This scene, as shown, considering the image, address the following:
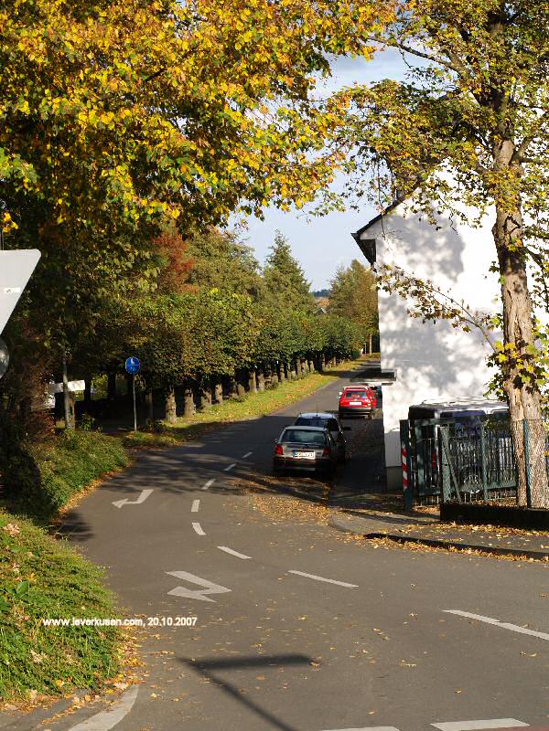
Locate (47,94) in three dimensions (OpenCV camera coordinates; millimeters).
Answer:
(-2800, -3340, 12164)

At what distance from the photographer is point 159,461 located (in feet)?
113

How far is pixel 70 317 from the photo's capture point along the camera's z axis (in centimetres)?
1848

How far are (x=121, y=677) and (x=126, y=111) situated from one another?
23.2 ft

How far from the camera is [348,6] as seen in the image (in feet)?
44.1

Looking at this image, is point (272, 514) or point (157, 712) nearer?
point (157, 712)

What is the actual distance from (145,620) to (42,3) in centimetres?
766

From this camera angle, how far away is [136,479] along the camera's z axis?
29.1 m

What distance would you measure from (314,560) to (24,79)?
8.14 metres

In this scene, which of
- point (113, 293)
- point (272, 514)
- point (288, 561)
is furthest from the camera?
point (113, 293)

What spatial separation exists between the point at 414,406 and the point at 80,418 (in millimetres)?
33850

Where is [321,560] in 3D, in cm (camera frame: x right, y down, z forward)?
(73, 301, 1523)

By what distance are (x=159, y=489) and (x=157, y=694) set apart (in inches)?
770

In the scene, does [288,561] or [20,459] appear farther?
[20,459]

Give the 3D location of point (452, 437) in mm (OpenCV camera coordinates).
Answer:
(3856, 1556, 21406)

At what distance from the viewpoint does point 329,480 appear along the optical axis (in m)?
29.9

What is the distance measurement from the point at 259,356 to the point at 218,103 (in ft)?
186

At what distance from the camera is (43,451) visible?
24.4 m

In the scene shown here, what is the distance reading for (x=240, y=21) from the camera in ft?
41.7

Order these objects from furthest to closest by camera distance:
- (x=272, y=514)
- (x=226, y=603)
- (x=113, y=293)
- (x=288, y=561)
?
(x=113, y=293) → (x=272, y=514) → (x=288, y=561) → (x=226, y=603)

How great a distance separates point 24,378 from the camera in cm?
2416

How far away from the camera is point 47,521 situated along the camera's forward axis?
20078 mm

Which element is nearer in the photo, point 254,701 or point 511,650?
point 254,701
